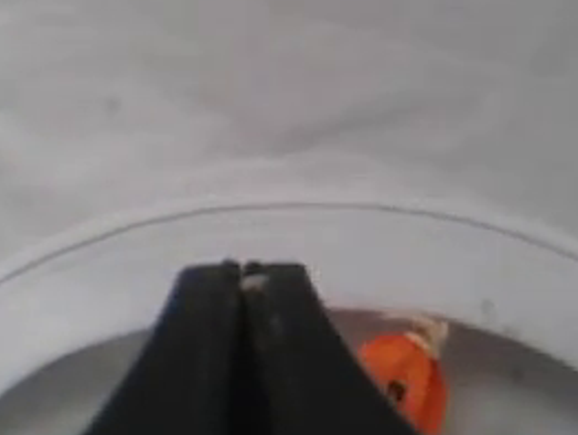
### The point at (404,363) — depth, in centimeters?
About 18.1 centimeters.

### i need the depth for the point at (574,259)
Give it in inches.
About 7.5 inches.

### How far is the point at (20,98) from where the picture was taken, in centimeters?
About 19.6 centimeters.

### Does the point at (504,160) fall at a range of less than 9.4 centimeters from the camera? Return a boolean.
False

